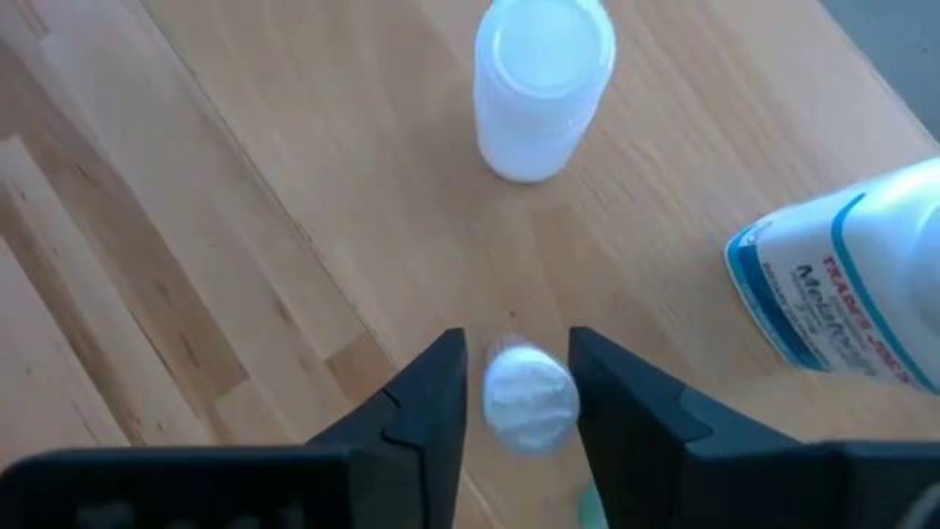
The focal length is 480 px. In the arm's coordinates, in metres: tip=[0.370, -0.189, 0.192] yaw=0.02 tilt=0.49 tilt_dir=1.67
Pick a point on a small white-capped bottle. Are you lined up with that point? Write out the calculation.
Small white-capped bottle: at (530, 400)
Where the gripper would land: (524, 346)
Gap right in the image: about 0.000 m
Gap up in the image: about -0.009 m
Image right, in the arm's axes = (cos(yaw), sin(yaw)) = (cos(0.02), sin(0.02)) = (1.000, 0.020)
Image up, in the arm's axes = (-sin(yaw), cos(yaw)) = (-0.020, 1.000)
Move = gap right * image right + gap up * image up = 0.000 * (1.000, 0.020) + (-0.009) * (-0.020, 1.000) = (0.000, -0.009) m
Goal = tip + move = (0.370, -0.189) + (0.000, -0.009) = (0.370, -0.198) m
Length of the move = sqrt(0.000^2 + (-0.009)^2) = 0.009 m
Lined up (within 0.02 m)? 0.009 < 0.02, so yes
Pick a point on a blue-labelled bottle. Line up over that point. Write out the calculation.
Blue-labelled bottle: at (851, 279)
Where the gripper would land: (524, 346)
Gap right in the image: about 0.073 m
Gap up in the image: about 0.016 m
Image right, in the arm's axes = (cos(yaw), sin(yaw)) = (cos(0.02), sin(0.02)) = (1.000, 0.020)
Image up, in the arm's axes = (-sin(yaw), cos(yaw)) = (-0.020, 1.000)
Move = gap right * image right + gap up * image up = 0.073 * (1.000, 0.020) + 0.016 * (-0.020, 1.000) = (0.073, 0.017) m
Goal = tip + move = (0.370, -0.189) + (0.073, 0.017) = (0.443, -0.172) m
Length of the move = sqrt(0.073^2 + 0.017^2) = 0.075 m
Already lined up (within 0.02 m)? 0.075 >= 0.02, so no
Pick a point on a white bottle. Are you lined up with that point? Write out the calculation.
White bottle: at (542, 85)
Where the gripper would land: (524, 346)
Gap right in the image: about 0.004 m
Gap up in the image: about 0.058 m
Image right, in the arm's axes = (cos(yaw), sin(yaw)) = (cos(0.02), sin(0.02)) = (1.000, 0.020)
Image up, in the arm's axes = (-sin(yaw), cos(yaw)) = (-0.020, 1.000)
Move = gap right * image right + gap up * image up = 0.004 * (1.000, 0.020) + 0.058 * (-0.020, 1.000) = (0.003, 0.058) m
Goal = tip + move = (0.370, -0.189) + (0.003, 0.058) = (0.373, -0.131) m
Length of the move = sqrt(0.003^2 + 0.058^2) = 0.058 m
Lined up (within 0.02 m)? 0.058 >= 0.02, so no
